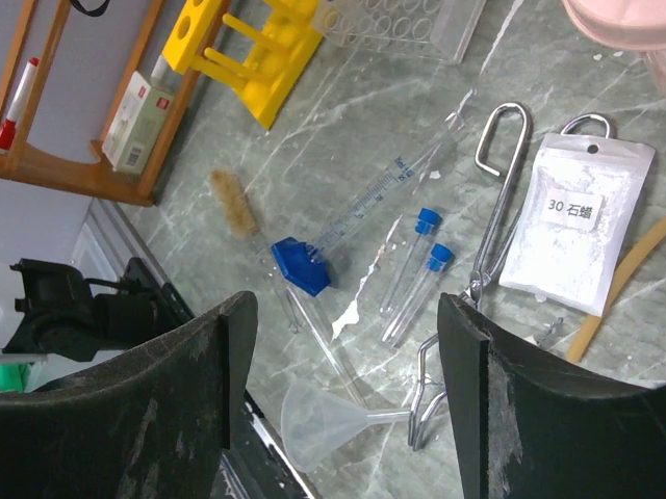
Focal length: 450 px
Question: Give the 3D distance separating the surface at (147, 130) and the surface at (623, 197). Use cm. Just the number.
Answer: 51.6

Question: what is the distance from camera to the surface at (147, 130) minus the distance to the surface at (536, 238)
Use cm. Just the number.
Answer: 30.4

Question: Tell me how much more distant the surface at (623, 197) is than the surface at (508, 478). Use cm. Just the number.
Answer: 15.2

Question: Please tell me the depth of the surface at (368, 115) as seen from the camera. Use cm. Just the number.
Answer: 37.0

Question: Give an estimate of the distance between the surface at (536, 238) and the surface at (426, 423). Use cm. Just the number.
Answer: 13.6

Question: How far apart, point to point, are the surface at (569, 386) and the surface at (508, 478), in cm? Just the number.
Answer: 2.1

Question: What's the camera's distance to the surface at (426, 423), in cm? Just the number.
Answer: 28.7

